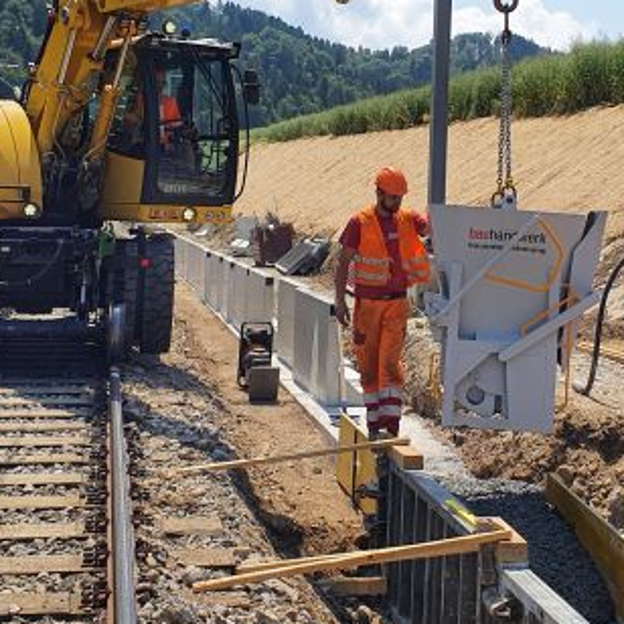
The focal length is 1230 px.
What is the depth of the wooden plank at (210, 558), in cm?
672.3
